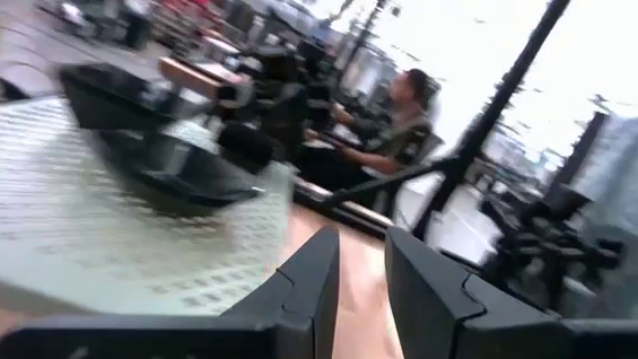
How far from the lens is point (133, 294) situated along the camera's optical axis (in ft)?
0.535

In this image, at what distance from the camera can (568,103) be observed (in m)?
3.418

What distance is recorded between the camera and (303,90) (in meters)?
0.552

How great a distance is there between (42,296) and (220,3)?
5.165 meters

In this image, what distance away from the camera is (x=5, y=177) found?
194 millimetres

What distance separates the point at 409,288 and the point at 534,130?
4.175 metres

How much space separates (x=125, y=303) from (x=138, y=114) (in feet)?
0.548

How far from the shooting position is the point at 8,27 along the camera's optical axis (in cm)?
369.9

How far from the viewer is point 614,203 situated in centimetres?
188.3

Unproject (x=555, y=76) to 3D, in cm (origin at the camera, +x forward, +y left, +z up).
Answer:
(341.5, -228.5, 100.1)

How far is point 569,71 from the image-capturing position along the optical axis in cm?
335.1

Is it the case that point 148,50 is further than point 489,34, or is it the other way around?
point 148,50

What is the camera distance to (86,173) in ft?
0.769

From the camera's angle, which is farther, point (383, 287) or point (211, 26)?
point (211, 26)

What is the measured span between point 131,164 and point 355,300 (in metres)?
0.393

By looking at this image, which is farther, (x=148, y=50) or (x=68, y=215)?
(x=148, y=50)

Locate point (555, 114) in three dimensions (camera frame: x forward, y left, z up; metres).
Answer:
(3.494, -2.337, 0.644)

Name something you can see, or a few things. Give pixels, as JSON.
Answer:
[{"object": "person", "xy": [407, 122]}]
